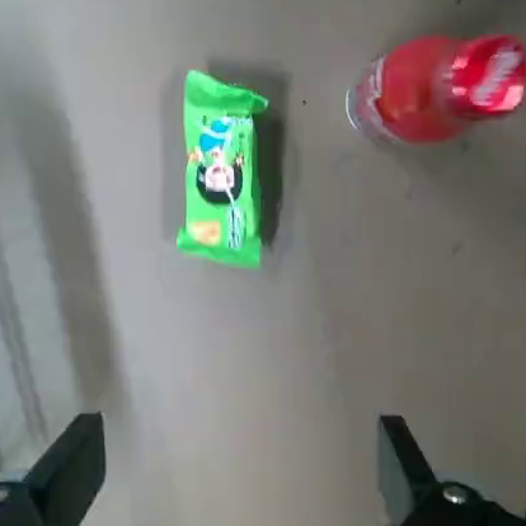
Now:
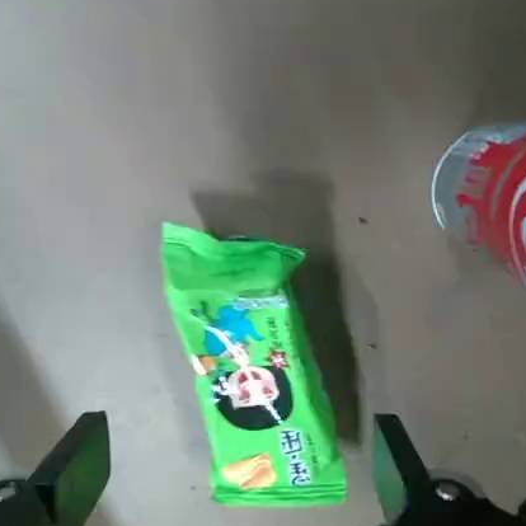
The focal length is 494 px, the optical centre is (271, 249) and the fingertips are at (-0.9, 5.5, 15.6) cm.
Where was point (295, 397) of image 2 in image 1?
[243, 187]
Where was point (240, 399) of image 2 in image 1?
[211, 183]
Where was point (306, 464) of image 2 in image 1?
[239, 232]
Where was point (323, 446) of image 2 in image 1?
[251, 223]
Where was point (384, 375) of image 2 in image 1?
[297, 200]
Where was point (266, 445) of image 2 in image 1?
[219, 215]
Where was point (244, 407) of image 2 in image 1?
[212, 190]
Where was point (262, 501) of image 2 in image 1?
[207, 255]
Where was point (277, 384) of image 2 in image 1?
[235, 177]
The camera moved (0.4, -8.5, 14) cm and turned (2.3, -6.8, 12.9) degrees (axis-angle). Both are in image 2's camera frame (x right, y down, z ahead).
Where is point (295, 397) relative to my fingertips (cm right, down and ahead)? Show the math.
In image 1: (243, 187)
Lens distortion: small
With the camera's turn undone = (243, 187) rotated by (-2.3, 6.8, -12.9) degrees = (290, 208)
Shift in y = 208 - 397 = -189 px
Pixels from centre = 208 - 249 = -41 px
Depth = (focal length · move down - pixels from centre · move ahead) / shift = (494 · (-8.5) - (-41) · 14) / (-189) = (-4199 - (-574)) / (-189) = -3625 / (-189) = 19.2 cm
Right of the camera = (x - centre x) · depth / focal length = (295 - 271) · 19.2 / 494 = 0.9 cm
Down from the camera = (y - centre y) · depth / focal length = (397 - 249) · 19.2 / 494 = 5.8 cm
Offset = (right, down, depth) - fingertips = (0.9, 5.8, 19.2) - (-0.9, 5.5, 15.6) = (1.8, 0.3, 3.6) cm
Would the fingertips close on that exact spot? no
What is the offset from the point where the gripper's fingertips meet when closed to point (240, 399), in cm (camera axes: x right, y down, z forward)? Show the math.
In image 1: (211, 183)
Lens distortion: small
With the camera's turn undone = (211, 183) rotated by (-2.3, 6.8, -12.9) degrees = (259, 212)
Shift in y = 212 - 399 = -187 px
Pixels from centre = 212 - 249 = -37 px
Depth = (focal length · move down - pixels from centre · move ahead) / shift = (494 · (-8.5) - (-37) · 14) / (-187) = (-4199 - (-518)) / (-187) = -3681 / (-187) = 19.7 cm
Right of the camera = (x - centre x) · depth / focal length = (240 - 271) · 19.7 / 494 = -1.2 cm
Down from the camera = (y - centre y) · depth / focal length = (399 - 249) · 19.7 / 494 = 6.0 cm
Offset = (right, down, depth) - fingertips = (-1.2, 6.0, 19.7) - (-0.9, 5.5, 15.6) = (-0.3, 0.5, 4.1) cm
Would the fingertips close on that exact spot? no
